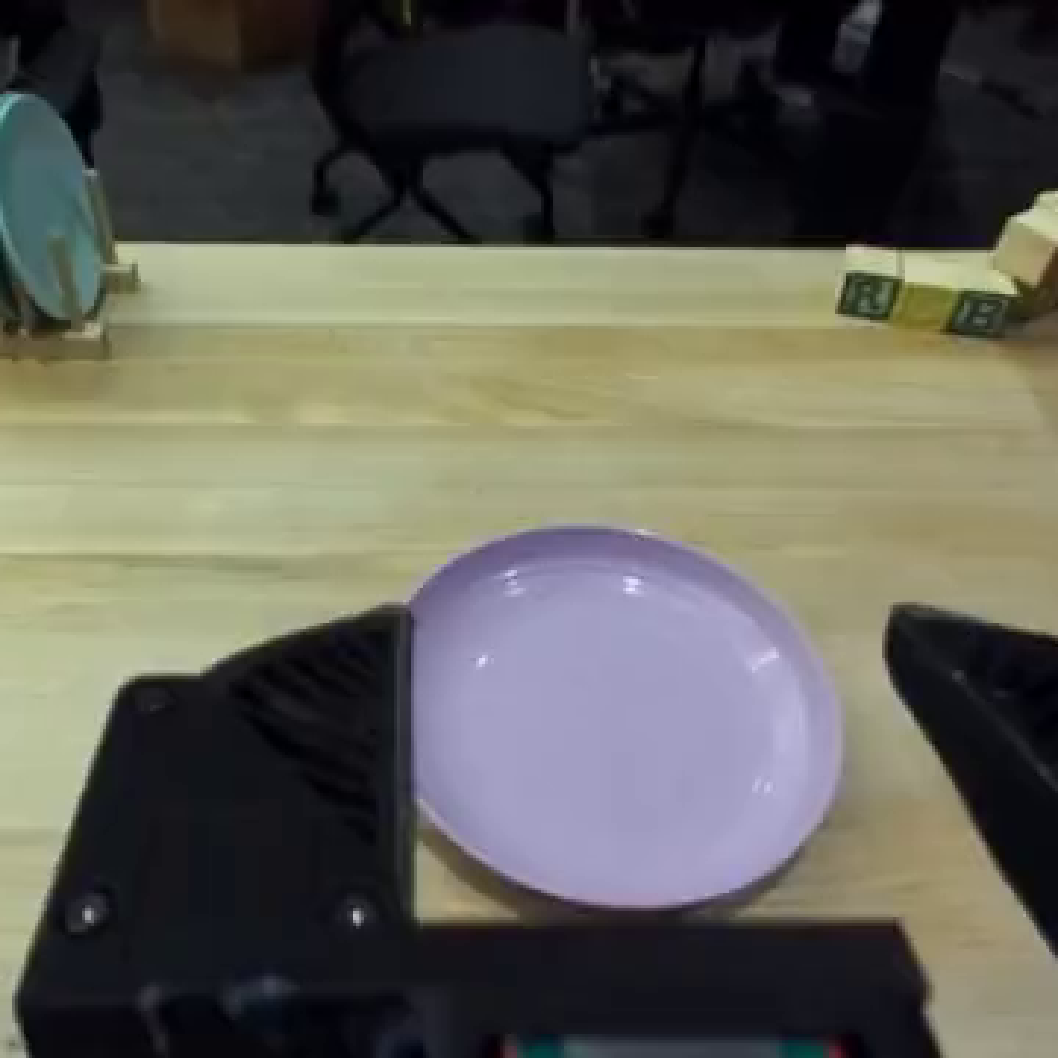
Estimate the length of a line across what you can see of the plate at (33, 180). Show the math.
Physical size ≈ 11.7 cm
Opposite edges: (23, 94), (62, 320)
Size in pixels = √((62 - 23)² + (320 - 94)²) = 229 px
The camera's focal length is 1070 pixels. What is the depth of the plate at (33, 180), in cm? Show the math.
Distance from the camera = focal length · physical size / size in pixels = 1070 · 11.7 / 229 = 54.7 cm
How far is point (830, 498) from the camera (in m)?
0.520
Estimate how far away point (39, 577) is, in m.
0.478
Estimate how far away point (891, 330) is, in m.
0.618
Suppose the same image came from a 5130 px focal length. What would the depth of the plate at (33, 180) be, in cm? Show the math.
Distance from the camera = focal length · physical size / size in pixels = 5130 · 11.7 / 229 = 262.1 cm
